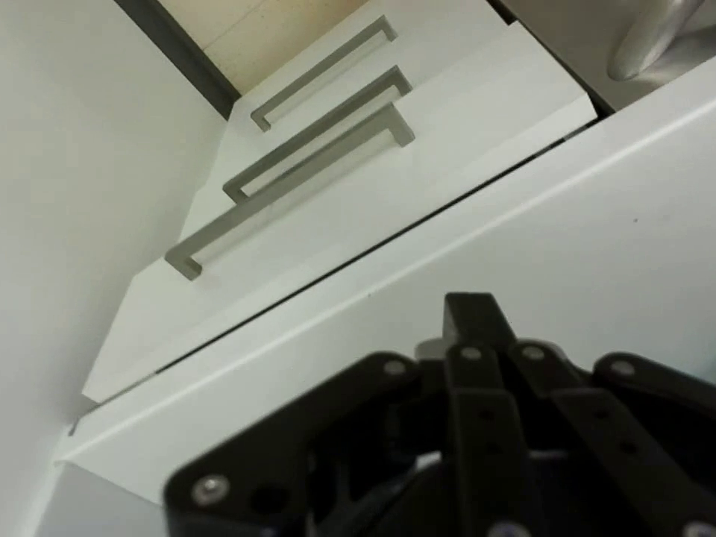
How far does the point at 77,33 lie from the point of view of this shot? [m] Tell me briefly. -> I'd estimate 0.797 metres.
is the point at 488,177 closer than 0.2 metres to the camera -> No.
Give me the range from the camera to the drawer at 335,231. [m] Tell me briefly. -> About 0.406 metres.
Need depth of the point at 86,107 from the camera. [m] Tell me briefly. -> It's about 0.729 metres away.
Can you tell me whether the point at 76,126 or the point at 448,191 is closer to the camera? Tell me briefly. -> Closer: the point at 448,191
Which one is deeper in the image, the point at 77,76 or the point at 559,391? Tell me briefly. -> The point at 77,76 lies farther out.
